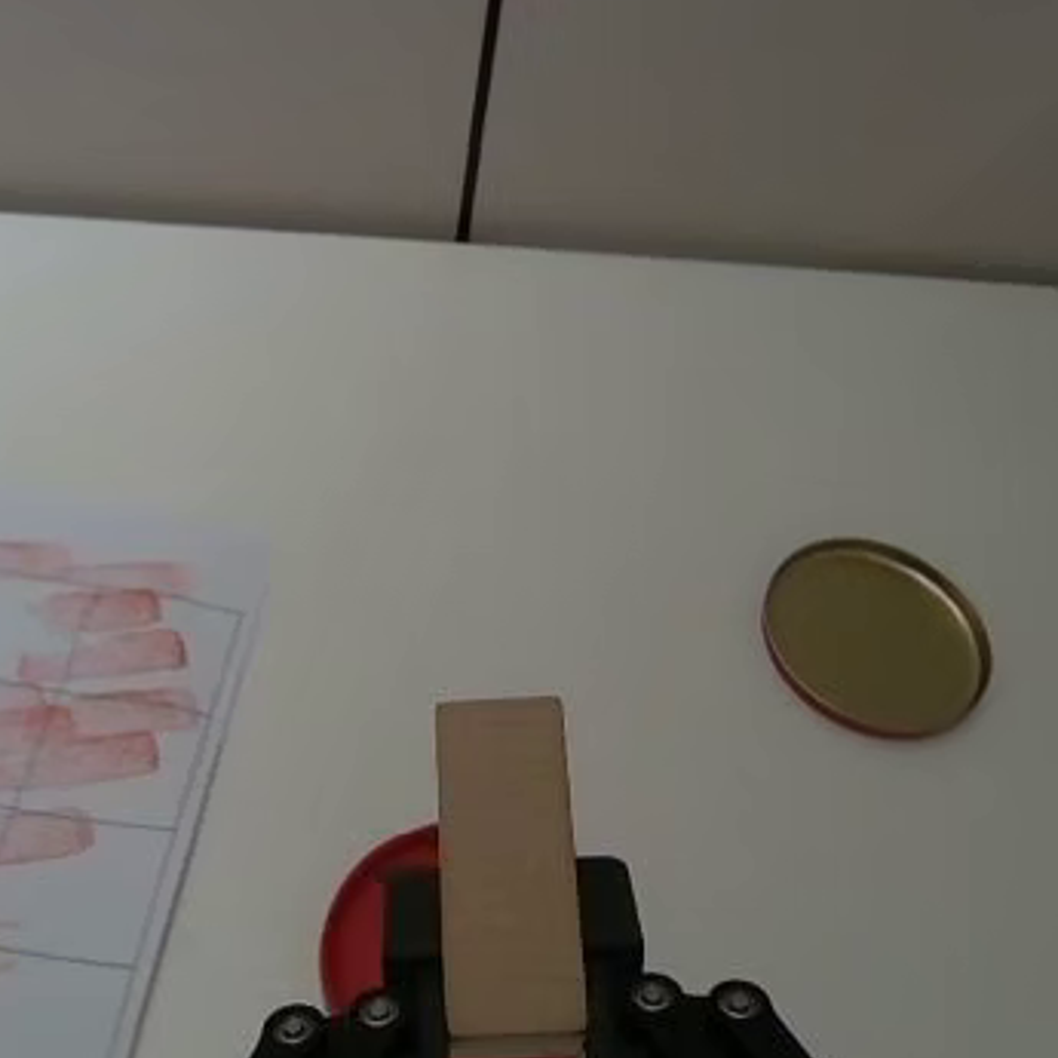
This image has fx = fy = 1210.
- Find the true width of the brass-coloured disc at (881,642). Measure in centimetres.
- 6.8 centimetres.
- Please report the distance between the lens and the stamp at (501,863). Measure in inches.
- 6.4 inches.
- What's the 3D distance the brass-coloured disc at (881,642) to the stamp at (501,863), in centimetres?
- 21.4 centimetres.
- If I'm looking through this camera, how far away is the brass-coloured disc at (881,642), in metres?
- 0.344 metres.
